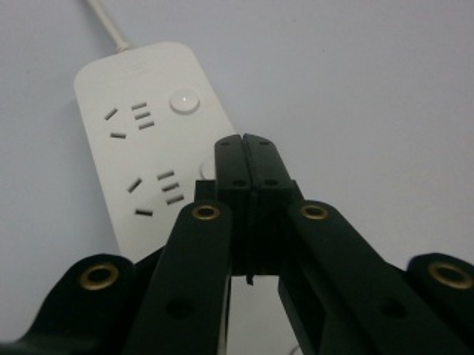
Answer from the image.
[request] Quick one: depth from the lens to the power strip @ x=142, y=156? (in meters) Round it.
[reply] 0.15 m
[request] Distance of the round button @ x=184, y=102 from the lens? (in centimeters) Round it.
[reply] 16 cm
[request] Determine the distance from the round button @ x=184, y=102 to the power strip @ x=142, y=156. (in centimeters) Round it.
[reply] 4 cm
